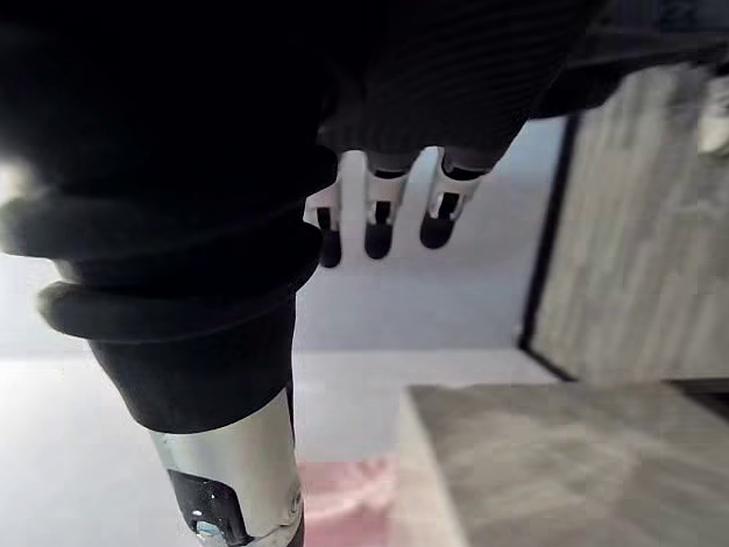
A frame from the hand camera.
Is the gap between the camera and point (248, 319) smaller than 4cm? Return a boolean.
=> False
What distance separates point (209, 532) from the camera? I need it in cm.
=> Looking through the camera, point (209, 532) is about 9.1cm away.
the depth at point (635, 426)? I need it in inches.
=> The distance between the lens and point (635, 426) is 6.9in.
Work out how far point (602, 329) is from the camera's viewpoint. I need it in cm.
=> Point (602, 329) sits 104.5cm from the camera.
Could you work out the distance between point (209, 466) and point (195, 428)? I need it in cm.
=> Between point (209, 466) and point (195, 428), the distance is 1.2cm.
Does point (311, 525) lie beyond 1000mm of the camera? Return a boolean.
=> False
